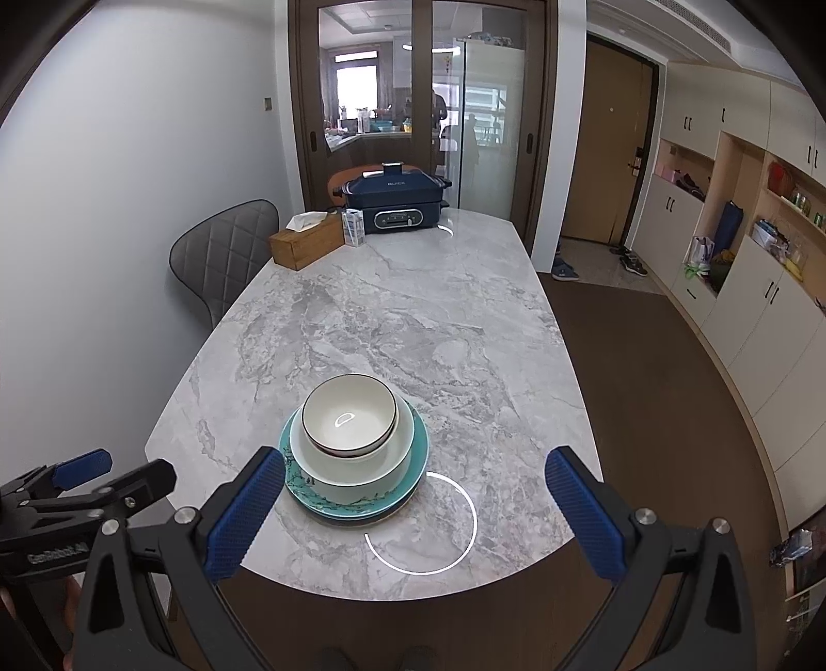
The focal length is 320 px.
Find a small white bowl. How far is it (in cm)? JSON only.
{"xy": [348, 415], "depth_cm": 39.2}
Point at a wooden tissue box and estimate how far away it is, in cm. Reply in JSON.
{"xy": [294, 250], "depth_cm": 81.0}
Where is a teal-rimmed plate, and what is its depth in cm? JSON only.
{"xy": [365, 509], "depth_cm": 36.7}
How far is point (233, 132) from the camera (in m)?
1.041
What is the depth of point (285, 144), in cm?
154.5
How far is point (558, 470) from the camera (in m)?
0.104
